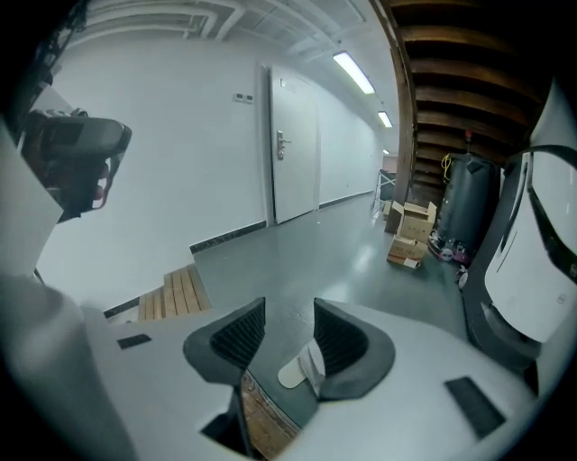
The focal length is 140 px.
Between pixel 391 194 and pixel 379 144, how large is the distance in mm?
2849

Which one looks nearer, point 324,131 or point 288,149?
point 288,149

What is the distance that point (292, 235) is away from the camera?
1476mm

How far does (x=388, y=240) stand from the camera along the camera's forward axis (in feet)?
4.246

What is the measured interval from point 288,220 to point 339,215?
0.809m

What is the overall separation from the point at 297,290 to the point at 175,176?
4.188 feet

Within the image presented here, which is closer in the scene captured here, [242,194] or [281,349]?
[281,349]

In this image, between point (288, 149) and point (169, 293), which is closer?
point (169, 293)

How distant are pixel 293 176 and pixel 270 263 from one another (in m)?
1.175

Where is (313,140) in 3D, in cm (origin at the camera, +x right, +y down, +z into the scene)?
(35.6, -130.3, 170.7)

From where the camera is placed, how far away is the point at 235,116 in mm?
1011

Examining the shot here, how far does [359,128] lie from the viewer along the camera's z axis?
8.096 feet

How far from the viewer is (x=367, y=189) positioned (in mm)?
3738

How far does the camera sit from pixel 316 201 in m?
2.198

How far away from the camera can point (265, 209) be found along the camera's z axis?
160.6cm

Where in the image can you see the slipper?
(302, 367)

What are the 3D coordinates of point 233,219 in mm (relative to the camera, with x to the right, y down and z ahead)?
(-570, -145, 1384)

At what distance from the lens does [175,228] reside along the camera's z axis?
3.319 ft
